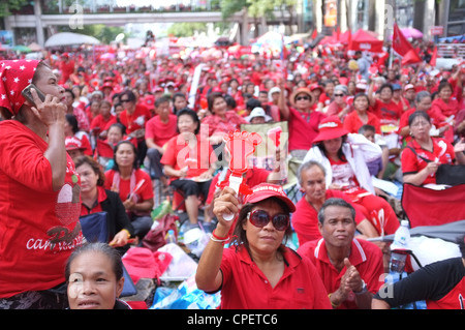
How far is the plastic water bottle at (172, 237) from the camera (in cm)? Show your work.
Edges: (171, 229), (171, 243)
Actual span ≈ 14.3 cm
Span in pixels = 243 - 229 = 14 px
Focal length ≈ 490 px
Depth = focal length * actual span / span in pixels = 490 * 14.3 / 14 = 500.5 cm
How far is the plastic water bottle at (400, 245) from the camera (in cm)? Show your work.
Edges: (406, 220), (405, 270)
Actual span ≈ 34.9 cm
Span in pixels = sqrt((406 - 405)^2 + (270 - 220)^2) = 50 px
Depth = focal length * actual span / span in pixels = 490 * 34.9 / 50 = 342.0 cm
